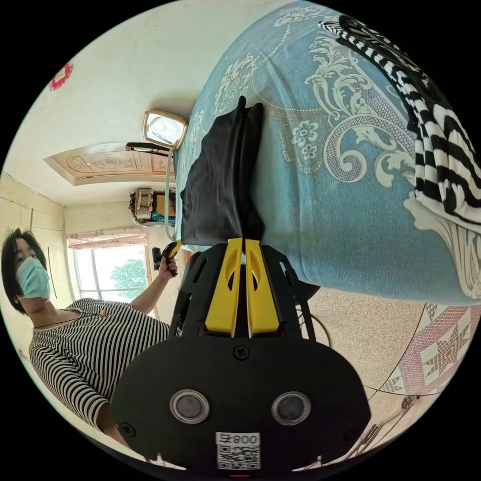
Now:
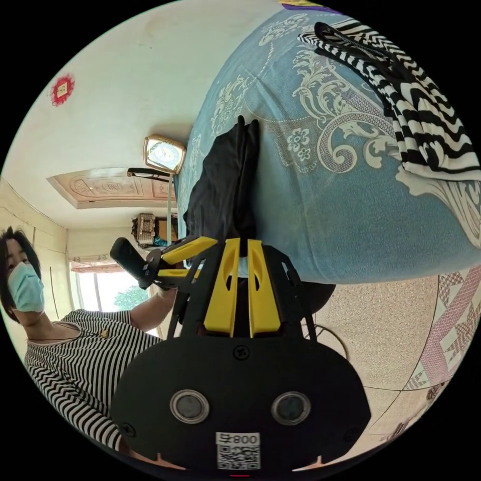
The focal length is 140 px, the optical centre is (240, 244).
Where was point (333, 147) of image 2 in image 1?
[342, 150]
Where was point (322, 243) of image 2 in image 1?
[312, 252]
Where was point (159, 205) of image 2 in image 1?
[157, 179]
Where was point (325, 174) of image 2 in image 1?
[328, 179]
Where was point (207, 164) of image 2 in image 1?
[206, 144]
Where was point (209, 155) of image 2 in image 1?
[208, 135]
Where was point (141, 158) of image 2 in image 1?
[140, 132]
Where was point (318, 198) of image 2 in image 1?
[316, 204]
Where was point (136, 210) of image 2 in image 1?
[134, 185]
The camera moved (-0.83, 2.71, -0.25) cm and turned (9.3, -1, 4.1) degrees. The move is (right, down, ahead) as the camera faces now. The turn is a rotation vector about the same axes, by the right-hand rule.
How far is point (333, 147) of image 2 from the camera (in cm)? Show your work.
Match in image 1: (342, 150)
Lens distortion: too large to triangulate
Depth by eye ≈ 12.0 cm
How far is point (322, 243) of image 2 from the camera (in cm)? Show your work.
Match in image 1: (312, 252)
Lens distortion: too large to triangulate
Depth by eye ≈ 14.5 cm
